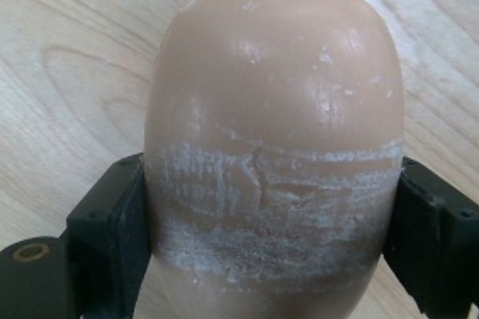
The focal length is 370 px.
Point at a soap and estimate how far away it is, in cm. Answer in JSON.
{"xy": [274, 143], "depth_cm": 6.7}
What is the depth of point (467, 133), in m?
0.114
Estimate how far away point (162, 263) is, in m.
0.085
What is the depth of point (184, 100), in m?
0.069
